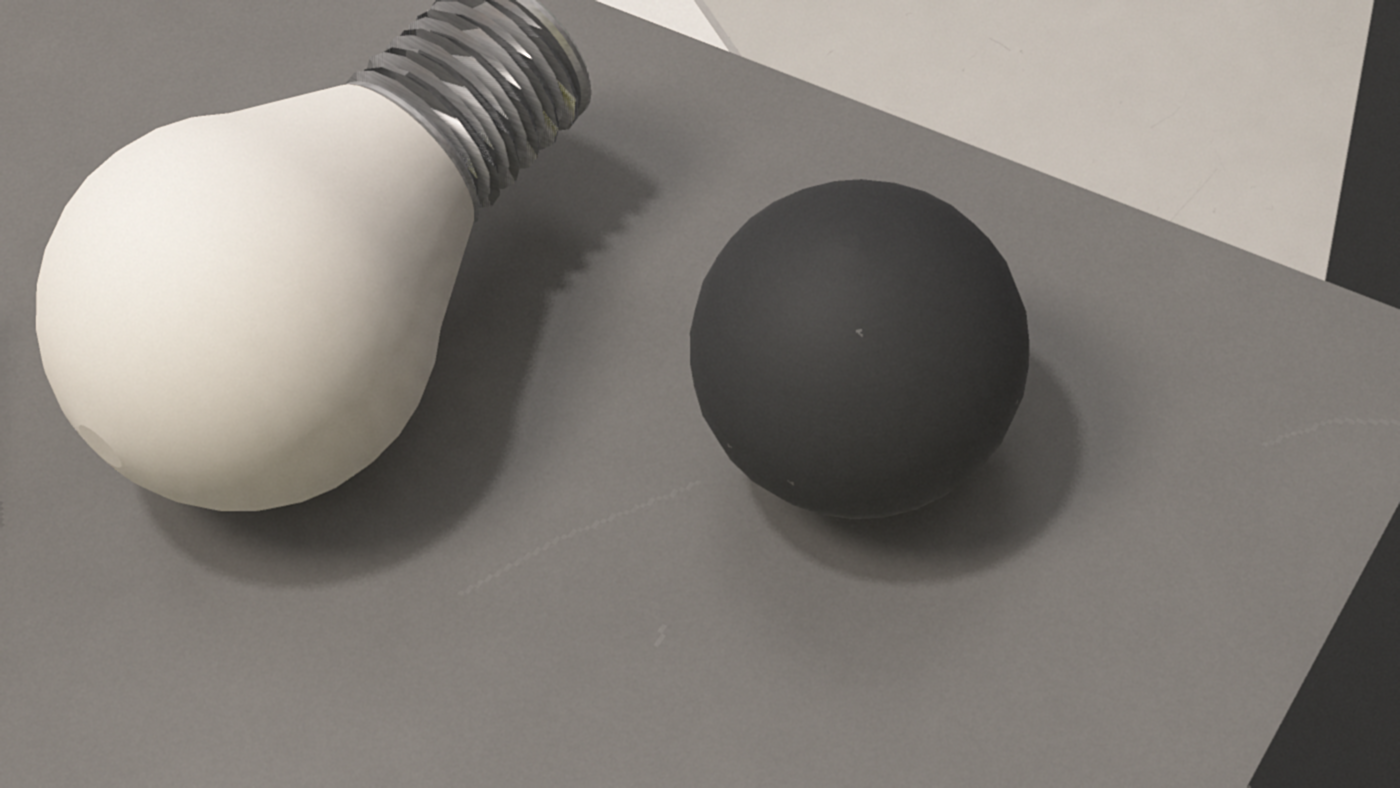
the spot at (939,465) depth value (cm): 29.6
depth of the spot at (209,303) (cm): 29.1
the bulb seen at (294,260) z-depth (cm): 29.4
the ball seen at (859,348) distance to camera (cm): 28.8
